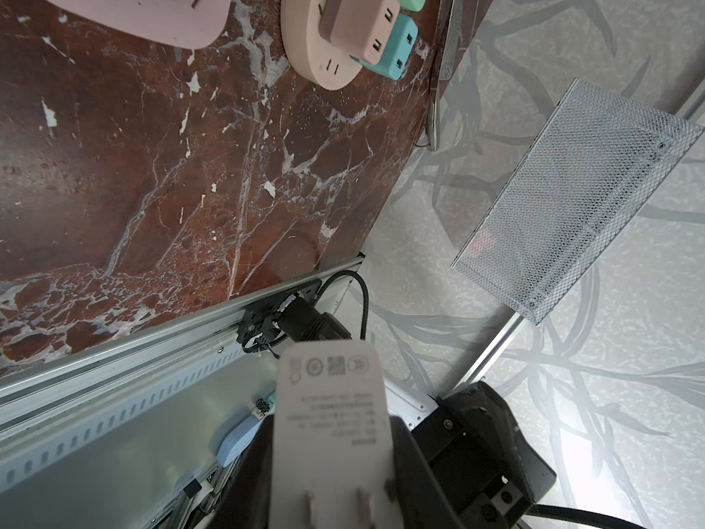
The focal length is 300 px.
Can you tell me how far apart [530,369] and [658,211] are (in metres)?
0.359

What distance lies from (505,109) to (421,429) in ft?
2.064

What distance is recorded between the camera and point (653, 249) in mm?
554

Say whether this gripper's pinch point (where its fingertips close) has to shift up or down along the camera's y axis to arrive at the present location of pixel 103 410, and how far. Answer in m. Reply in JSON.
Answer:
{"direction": "down", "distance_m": 0.091}

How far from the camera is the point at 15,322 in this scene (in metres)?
0.188

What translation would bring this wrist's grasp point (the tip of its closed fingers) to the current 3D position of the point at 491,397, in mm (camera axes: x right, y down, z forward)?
(71, 9, 52)

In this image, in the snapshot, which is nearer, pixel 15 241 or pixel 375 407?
pixel 375 407

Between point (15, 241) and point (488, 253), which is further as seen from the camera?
point (488, 253)

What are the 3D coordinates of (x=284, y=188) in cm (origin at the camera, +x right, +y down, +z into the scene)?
(-8.2, -8.4, 34.8)

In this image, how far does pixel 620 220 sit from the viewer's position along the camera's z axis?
48.9 centimetres

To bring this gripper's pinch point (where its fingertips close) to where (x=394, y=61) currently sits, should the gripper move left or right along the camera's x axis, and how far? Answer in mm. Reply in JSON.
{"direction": "right", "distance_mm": 38}

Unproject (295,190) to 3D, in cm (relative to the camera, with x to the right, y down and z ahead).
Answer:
(-7.2, -8.7, 37.0)

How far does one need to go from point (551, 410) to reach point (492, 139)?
557mm

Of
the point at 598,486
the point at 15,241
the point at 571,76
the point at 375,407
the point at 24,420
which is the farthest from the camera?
the point at 598,486

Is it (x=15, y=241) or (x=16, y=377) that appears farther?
(x=16, y=377)

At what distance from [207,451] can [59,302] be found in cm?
56.1

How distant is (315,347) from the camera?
87mm

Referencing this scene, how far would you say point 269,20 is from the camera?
220 mm

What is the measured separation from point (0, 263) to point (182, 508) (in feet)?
2.369

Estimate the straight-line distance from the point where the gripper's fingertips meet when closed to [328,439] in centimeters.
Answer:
1.9

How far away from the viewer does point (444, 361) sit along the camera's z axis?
0.744m

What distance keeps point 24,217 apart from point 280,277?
31.2 centimetres

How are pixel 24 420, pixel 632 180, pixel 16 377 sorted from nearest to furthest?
pixel 16 377, pixel 24 420, pixel 632 180

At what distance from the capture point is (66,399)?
10.05 inches

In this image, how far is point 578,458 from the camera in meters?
0.654

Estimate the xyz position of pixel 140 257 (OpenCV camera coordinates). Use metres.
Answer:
(-0.177, -0.006, 0.240)

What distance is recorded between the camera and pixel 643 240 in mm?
558
